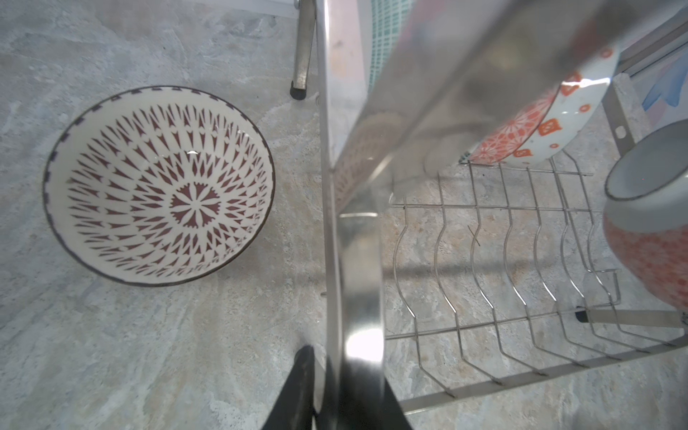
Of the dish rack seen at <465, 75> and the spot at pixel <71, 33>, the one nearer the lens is the dish rack seen at <465, 75>.
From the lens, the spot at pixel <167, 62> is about twenty-one centimetres away.
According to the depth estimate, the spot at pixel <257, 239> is twenty centimetres from the camera.
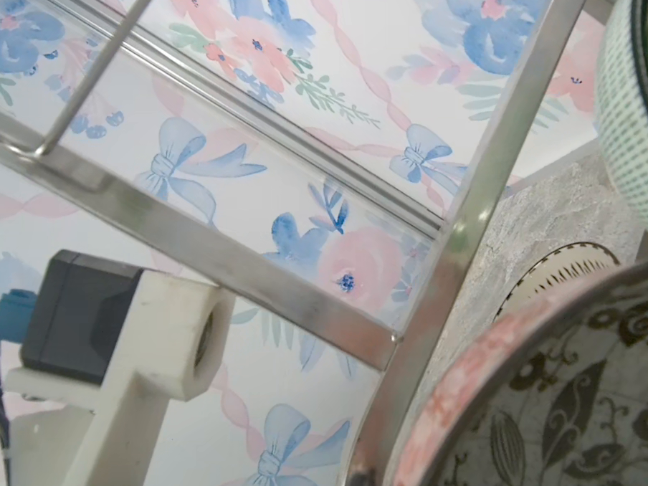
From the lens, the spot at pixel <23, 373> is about fourteen centimetres away.
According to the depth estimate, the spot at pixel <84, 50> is seventy-two centimetres from the camera.
